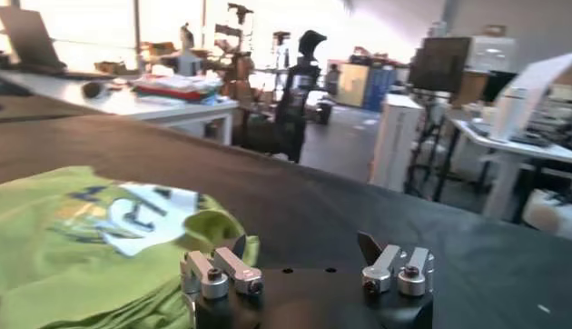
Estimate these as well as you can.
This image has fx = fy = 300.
> In three-dimensional space, how far apart are the surface at (551, 72) and the surface at (535, 47)?
A) 8.7 ft
B) 18.6 ft
B
> Check which of the surface at (24, 49) and the surface at (379, 52) is farther from the camera.
A) the surface at (379, 52)
B) the surface at (24, 49)
A
> How far away does the surface at (419, 184) sit from the point where this was shot?
A) 17.5 ft
B) 9.3 ft
B
> In this image, which is closer: the surface at (113, 71) or the surface at (535, 47)?
A) the surface at (113, 71)
B) the surface at (535, 47)
A
> Judging from the image, how far is the surface at (113, 71) from the surface at (419, 184)?
A) 24.3 ft
B) 11.1 ft
B
> At what distance from the camera does the surface at (154, 302) appear?
A) 0.4 ft
B) 1.1 ft
C) 0.3 ft
D) 0.7 ft
D
> Distance of the surface at (551, 72) from the lens?
A) 13.9 ft
B) 21.4 ft
C) 9.0 ft
D) 5.9 ft
D
> Report the point-to-point distance between the surface at (379, 52) and the surface at (24, 49).
A) 23.5 ft
B) 11.9 ft
C) 16.7 ft
A
